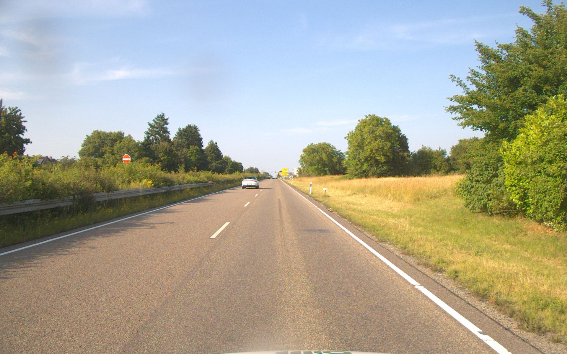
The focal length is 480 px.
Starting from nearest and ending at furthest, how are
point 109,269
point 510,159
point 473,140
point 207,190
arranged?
point 109,269
point 510,159
point 473,140
point 207,190

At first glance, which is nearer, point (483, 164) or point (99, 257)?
point (99, 257)

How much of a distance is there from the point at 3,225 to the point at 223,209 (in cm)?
1141

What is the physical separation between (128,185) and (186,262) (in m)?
16.0

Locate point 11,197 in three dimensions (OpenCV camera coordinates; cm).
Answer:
(-641, 52, 1103)

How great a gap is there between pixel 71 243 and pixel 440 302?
27.0 ft

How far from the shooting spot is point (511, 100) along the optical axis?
637 inches

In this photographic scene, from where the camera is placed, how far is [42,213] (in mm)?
12874

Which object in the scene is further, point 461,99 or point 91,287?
point 461,99

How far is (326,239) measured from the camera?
11.9 meters

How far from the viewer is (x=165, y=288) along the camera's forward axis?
6428 mm

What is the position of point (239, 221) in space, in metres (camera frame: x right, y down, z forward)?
(-1.63, 1.51, 15.83)

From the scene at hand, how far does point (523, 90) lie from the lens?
1570 centimetres

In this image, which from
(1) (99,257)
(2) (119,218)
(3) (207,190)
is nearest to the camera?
(1) (99,257)

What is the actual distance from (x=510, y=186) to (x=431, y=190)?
11.3 metres

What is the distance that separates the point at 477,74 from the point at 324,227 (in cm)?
875

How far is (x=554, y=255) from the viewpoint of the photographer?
10108 millimetres

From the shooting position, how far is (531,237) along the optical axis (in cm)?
1214

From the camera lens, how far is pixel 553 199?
10.9 metres

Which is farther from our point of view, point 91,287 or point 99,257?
point 99,257

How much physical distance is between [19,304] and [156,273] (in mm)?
2158

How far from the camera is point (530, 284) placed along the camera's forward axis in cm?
699

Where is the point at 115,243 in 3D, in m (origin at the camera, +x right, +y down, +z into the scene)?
(-3.88, 1.49, 10.71)
